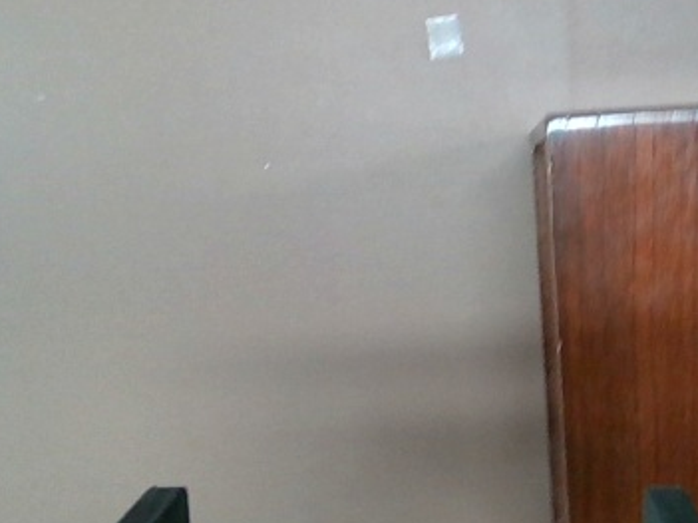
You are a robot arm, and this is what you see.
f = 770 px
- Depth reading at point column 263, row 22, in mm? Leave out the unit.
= 585
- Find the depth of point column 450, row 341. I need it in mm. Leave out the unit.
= 588
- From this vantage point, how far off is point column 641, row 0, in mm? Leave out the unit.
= 532
